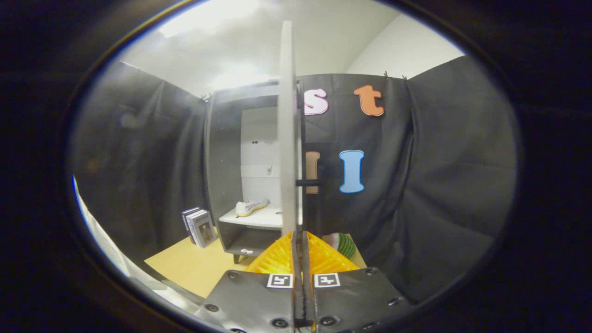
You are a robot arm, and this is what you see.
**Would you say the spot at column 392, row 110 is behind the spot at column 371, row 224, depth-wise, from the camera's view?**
no

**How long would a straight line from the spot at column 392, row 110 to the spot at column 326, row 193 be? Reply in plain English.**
685 mm or so.

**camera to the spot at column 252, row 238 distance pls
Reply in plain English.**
I'd estimate 682 mm.

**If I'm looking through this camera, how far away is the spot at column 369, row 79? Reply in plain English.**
688 mm, roughly.

